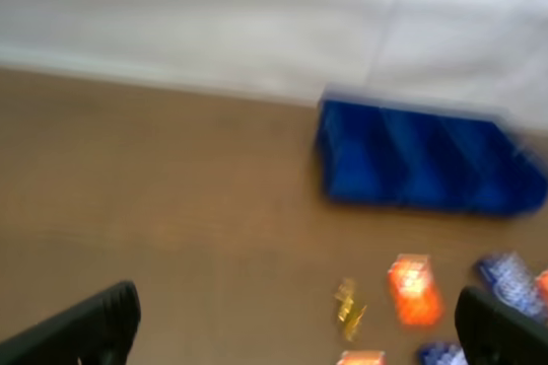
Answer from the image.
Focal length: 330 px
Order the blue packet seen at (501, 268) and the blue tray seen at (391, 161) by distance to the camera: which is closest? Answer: The nearer one is the blue packet.
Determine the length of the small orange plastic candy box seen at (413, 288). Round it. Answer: Roughly 8 centimetres at its longest.
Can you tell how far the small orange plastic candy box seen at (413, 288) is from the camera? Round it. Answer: It's about 35 centimetres away.
